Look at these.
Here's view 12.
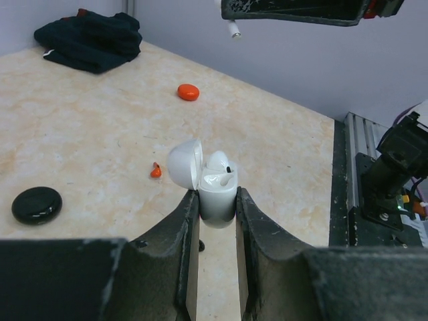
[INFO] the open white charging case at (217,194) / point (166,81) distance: 542mm
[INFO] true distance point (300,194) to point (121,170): 294mm
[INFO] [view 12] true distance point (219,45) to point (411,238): 658mm
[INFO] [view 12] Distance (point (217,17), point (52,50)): 425mm
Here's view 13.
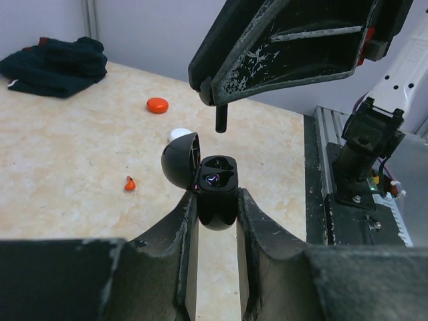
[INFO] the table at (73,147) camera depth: 452mm
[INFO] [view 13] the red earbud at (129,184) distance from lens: 393mm
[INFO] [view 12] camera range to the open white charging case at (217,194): 128mm
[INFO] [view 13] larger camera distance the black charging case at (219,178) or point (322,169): point (322,169)
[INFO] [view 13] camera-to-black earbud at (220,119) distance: 140mm
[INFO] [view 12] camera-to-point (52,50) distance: 560mm
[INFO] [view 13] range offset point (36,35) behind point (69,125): 148mm
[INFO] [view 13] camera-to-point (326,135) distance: 645mm
